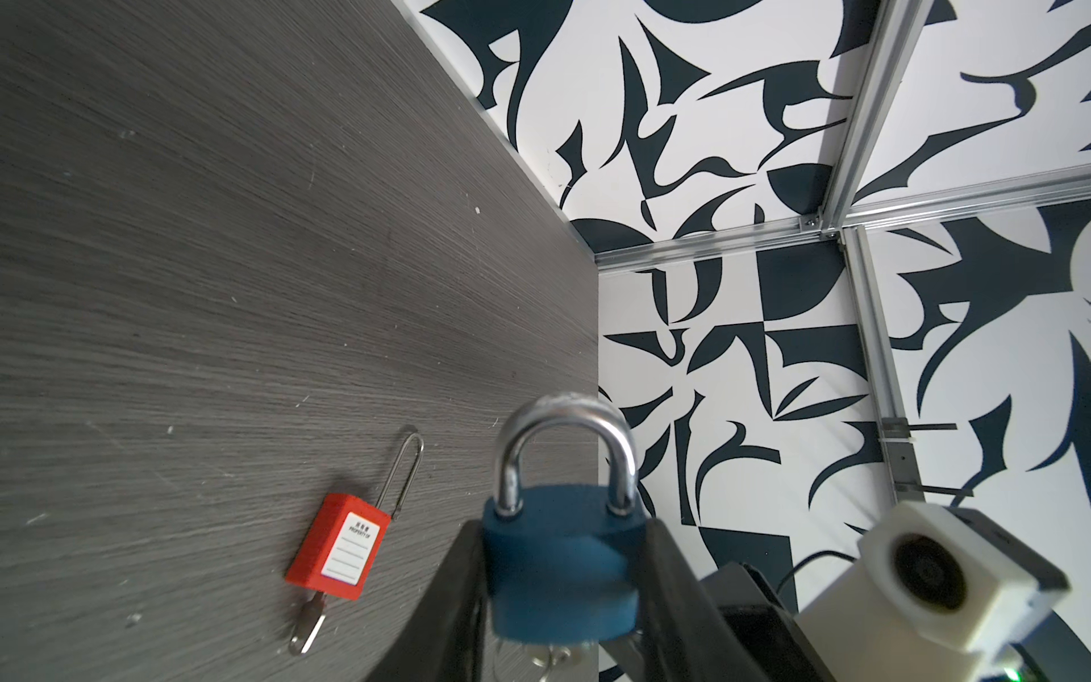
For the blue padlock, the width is 4 cm.
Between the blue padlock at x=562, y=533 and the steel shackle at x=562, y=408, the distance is 3 cm.
